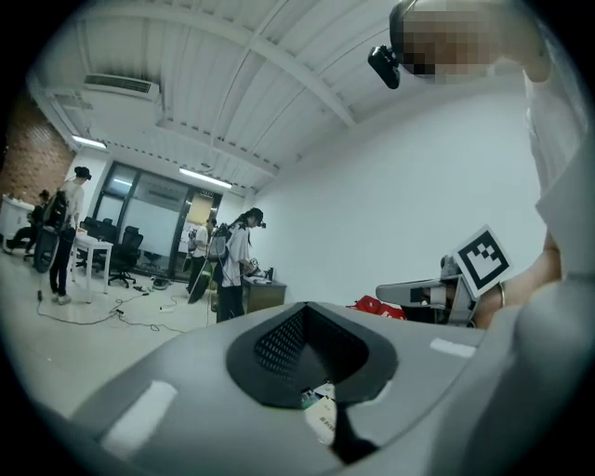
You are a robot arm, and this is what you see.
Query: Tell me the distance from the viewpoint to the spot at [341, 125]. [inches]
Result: 61.7 inches
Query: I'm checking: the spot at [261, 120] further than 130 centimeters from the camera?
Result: Yes
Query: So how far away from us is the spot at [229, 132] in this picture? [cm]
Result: 184.3 centimeters
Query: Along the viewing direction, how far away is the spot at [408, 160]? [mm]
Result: 894 millimeters
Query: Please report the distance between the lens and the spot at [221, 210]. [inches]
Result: 134.5 inches
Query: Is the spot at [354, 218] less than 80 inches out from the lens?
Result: Yes
